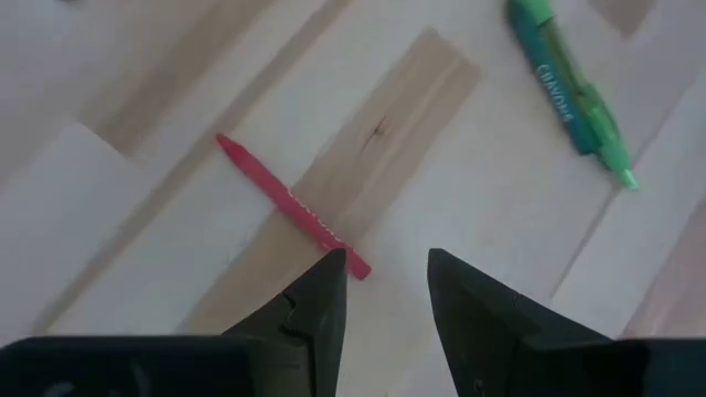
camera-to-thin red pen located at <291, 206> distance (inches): 6
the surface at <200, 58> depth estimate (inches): 6
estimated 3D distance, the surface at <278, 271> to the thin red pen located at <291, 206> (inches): 1
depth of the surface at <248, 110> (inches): 6
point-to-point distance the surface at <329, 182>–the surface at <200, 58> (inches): 3
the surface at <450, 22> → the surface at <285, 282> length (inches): 6
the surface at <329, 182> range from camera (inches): 6
